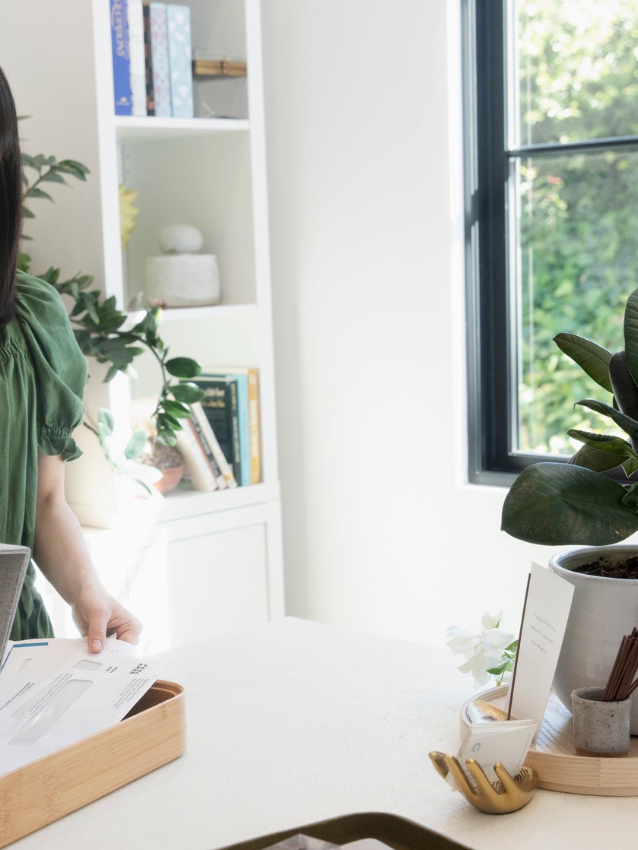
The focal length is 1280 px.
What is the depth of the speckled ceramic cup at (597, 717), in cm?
114.9
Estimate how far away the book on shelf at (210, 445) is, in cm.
285.0
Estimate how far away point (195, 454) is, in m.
2.824
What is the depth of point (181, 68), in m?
2.730
